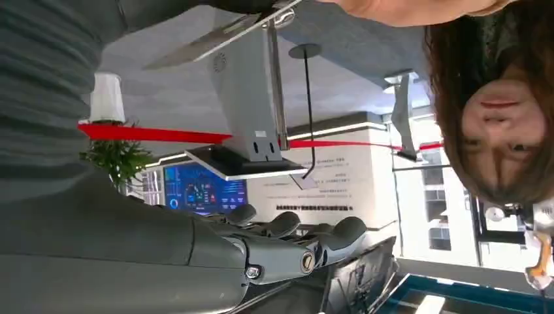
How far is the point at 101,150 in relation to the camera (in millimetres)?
2533

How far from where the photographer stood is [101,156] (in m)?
2.513
